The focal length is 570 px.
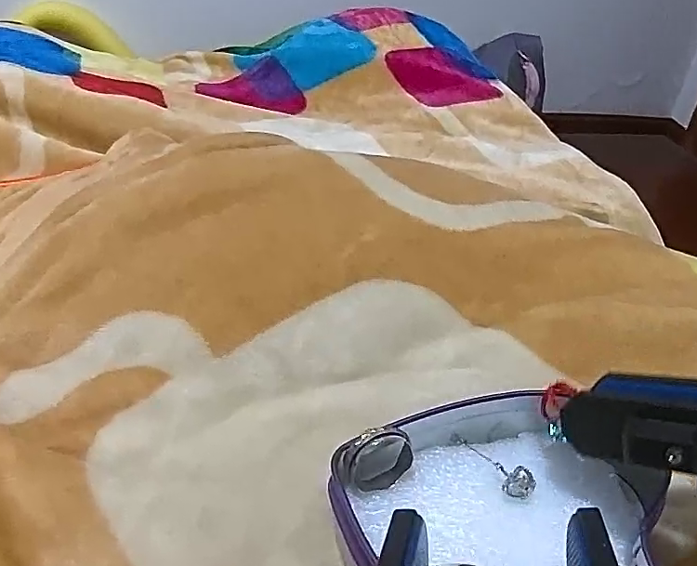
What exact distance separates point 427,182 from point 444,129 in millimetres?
296

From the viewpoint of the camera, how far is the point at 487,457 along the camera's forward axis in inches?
6.49

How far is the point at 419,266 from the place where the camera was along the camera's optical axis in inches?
9.85

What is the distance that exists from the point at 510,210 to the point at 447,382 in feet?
0.42

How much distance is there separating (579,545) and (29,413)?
19.2 centimetres

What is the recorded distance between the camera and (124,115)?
43.7 cm

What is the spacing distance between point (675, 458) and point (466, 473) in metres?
0.07

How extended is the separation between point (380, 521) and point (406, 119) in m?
0.50

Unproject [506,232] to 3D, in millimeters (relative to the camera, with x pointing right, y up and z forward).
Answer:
(77, 26, 278)

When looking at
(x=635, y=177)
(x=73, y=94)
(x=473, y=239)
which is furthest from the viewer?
(x=635, y=177)

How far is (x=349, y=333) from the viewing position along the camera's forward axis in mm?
223

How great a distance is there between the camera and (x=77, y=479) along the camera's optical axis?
16.8cm

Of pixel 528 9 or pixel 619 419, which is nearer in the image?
pixel 619 419

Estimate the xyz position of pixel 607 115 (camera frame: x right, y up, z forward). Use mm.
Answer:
(886, 636, 1853)

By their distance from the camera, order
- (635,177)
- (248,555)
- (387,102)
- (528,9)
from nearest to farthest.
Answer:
(248,555) < (387,102) < (528,9) < (635,177)

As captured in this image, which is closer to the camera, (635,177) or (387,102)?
(387,102)

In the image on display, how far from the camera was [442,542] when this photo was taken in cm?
14.3

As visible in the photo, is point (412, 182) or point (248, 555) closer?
point (248, 555)

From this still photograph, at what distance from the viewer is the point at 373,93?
61.3 centimetres

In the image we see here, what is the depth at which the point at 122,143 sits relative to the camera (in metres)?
0.36

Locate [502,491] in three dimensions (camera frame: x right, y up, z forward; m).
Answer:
(0.044, -0.061, 0.155)

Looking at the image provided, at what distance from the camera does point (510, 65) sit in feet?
4.32

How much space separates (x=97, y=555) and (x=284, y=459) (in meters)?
0.07
